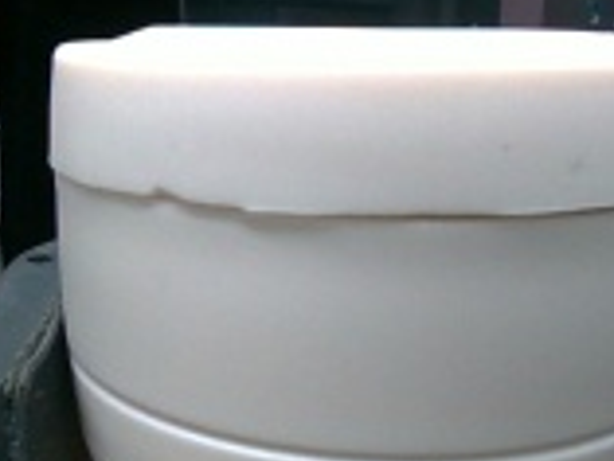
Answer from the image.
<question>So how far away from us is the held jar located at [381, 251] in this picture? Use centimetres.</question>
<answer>around 5.5 cm</answer>
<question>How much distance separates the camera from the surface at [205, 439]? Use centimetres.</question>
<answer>around 6.2 cm</answer>
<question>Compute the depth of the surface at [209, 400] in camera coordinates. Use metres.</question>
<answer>around 0.061 m</answer>
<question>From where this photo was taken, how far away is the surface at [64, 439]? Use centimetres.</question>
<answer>around 7.9 cm</answer>
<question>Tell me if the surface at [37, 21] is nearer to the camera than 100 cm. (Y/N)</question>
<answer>N</answer>
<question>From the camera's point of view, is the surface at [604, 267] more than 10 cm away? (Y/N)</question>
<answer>N</answer>
